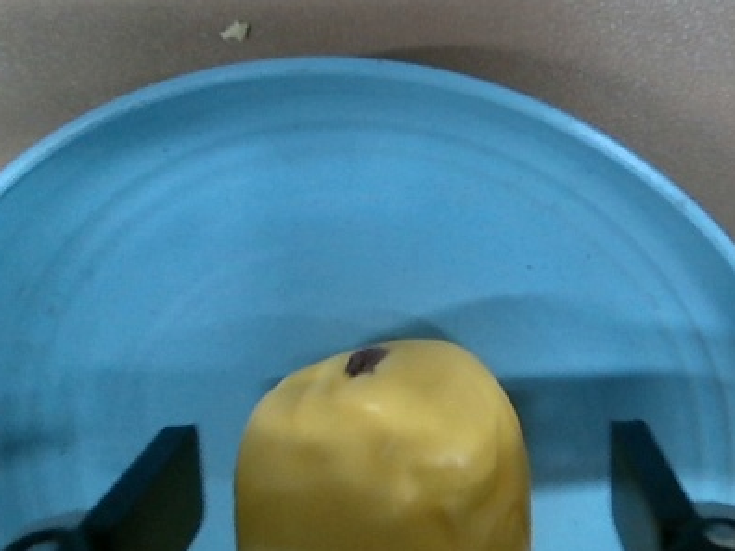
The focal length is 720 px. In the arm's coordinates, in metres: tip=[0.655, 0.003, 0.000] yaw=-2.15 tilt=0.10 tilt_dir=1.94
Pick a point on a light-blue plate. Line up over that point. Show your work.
Light-blue plate: at (236, 223)
Spot straight below the gripper: (406, 440)
Error right in the picture: about -0.034 m
Error up in the picture: about 0.053 m
Picture right, in the arm's axes = (cos(yaw), sin(yaw)) = (cos(-2.15), sin(-2.15)) = (-0.547, -0.837)
Picture up, in the arm's axes = (-sin(yaw), cos(yaw)) = (0.837, -0.547)
Move = error right * picture right + error up * picture up = -0.034 * (-0.547, -0.837) + 0.053 * (0.837, -0.547) = (0.063, -0.001) m
New position = tip + move = (0.655, 0.003) + (0.063, -0.001) = (0.718, 0.002) m
Distance to move = sqrt(0.063^2 + (-0.001)^2) = 0.063 m
Lined up already (within 0.02 m)? 0.063 >= 0.02, so no
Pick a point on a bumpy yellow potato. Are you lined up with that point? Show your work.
Bumpy yellow potato: at (385, 490)
Spot straight below the gripper: (406, 440)
Error right in the picture: about 0.001 m
Error up in the picture: about 0.016 m (measured in the arm's xy plane; from this camera angle, the point appears below the landing spot)
Picture right, in the arm's axes = (cos(yaw), sin(yaw)) = (cos(-2.15), sin(-2.15)) = (-0.547, -0.837)
Picture up, in the arm's axes = (-sin(yaw), cos(yaw)) = (0.837, -0.547)
Move = error right * picture right + error up * picture up = 0.001 * (-0.547, -0.837) + 0.016 * (0.837, -0.547) = (0.013, -0.010) m
New position = tip + move = (0.655, 0.003) + (0.013, -0.010) = (0.668, -0.007) m
Distance to move = sqrt(0.013^2 + (-0.010)^2) = 0.016 m
Lined up (within 0.02 m)? 0.016 < 0.02, so yes
